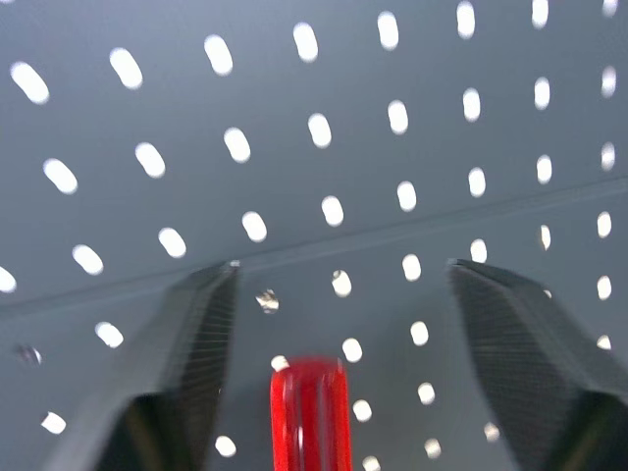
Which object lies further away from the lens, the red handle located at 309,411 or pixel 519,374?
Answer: the red handle located at 309,411
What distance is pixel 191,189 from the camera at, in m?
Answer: 0.11 metres
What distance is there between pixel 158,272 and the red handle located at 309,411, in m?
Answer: 0.06 metres
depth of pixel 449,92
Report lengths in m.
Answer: 0.12 metres
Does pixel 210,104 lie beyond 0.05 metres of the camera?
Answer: yes
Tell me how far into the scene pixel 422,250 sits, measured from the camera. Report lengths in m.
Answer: 0.12 metres
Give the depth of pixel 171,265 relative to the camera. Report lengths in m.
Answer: 0.11 metres
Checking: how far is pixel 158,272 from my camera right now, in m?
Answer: 0.11 metres
